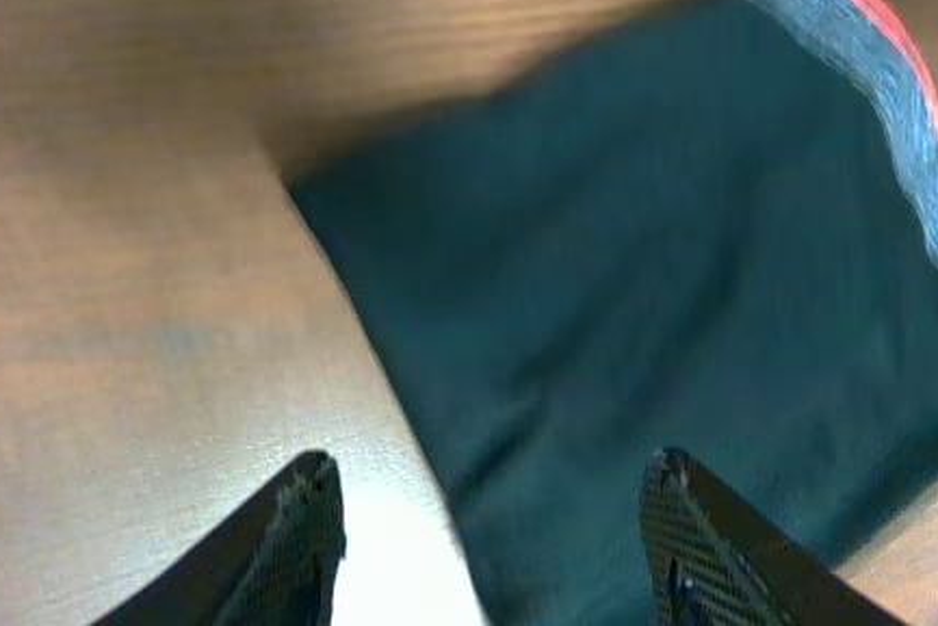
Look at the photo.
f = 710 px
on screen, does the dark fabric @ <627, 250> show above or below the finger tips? The dark fabric @ <627, 250> appears above the finger tips in the picture.
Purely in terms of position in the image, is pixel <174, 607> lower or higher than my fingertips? In the image, pixel <174, 607> appears lower than the fingertips.
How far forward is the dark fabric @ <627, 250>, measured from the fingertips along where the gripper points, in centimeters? 16.4cm in the pointing direction.
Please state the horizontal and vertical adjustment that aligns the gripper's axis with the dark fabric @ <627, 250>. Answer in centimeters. Go 5.0cm to the right and 4.8cm down.
